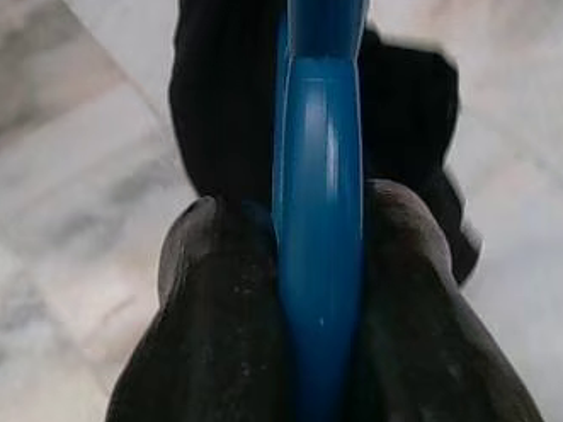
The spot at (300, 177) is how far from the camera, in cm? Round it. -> 7cm, roughly.
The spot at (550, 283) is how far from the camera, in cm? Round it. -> 79cm, roughly.
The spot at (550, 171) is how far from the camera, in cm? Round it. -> 85cm, roughly.
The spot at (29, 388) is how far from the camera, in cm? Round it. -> 85cm, roughly.
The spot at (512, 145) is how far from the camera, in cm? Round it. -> 87cm, roughly.
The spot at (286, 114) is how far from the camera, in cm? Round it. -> 8cm, roughly.
